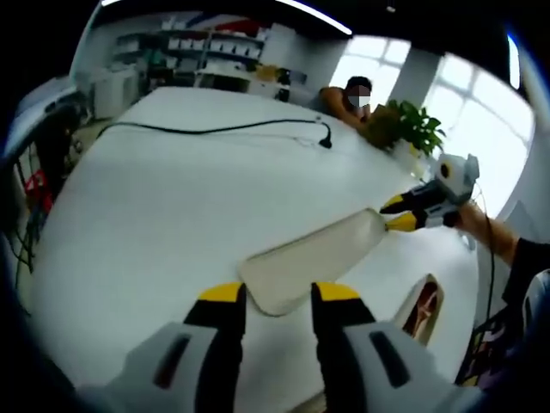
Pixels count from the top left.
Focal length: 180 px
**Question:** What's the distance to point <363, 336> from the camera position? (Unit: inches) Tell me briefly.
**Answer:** Point <363, 336> is at a depth of 2.0 inches.

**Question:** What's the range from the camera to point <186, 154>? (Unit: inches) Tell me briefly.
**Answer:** Point <186, 154> lies at roughly 9.1 inches from the camera.

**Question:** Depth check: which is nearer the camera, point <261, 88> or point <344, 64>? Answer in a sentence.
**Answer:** Between point <261, 88> and point <344, 64>, the one that comes first in depth is point <261, 88>.

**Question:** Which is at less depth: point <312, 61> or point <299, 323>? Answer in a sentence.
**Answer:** When point <312, 61> and point <299, 323> are compared by distance to the camera, the closer is point <299, 323>.

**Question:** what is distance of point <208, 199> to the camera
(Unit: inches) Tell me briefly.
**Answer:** Point <208, 199> lies at roughly 7.2 inches from the camera.

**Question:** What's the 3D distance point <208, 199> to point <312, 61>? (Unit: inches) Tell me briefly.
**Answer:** Going straight from point <208, 199> to point <312, 61> covers 191.5 inches.

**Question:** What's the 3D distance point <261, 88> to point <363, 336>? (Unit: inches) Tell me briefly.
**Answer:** The straight-line distance between point <261, 88> and point <363, 336> is 108.8 inches.

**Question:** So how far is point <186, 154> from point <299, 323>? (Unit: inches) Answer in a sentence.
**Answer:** Measured in 3D, the distance from point <186, 154> to point <299, 323> is 9.9 inches.

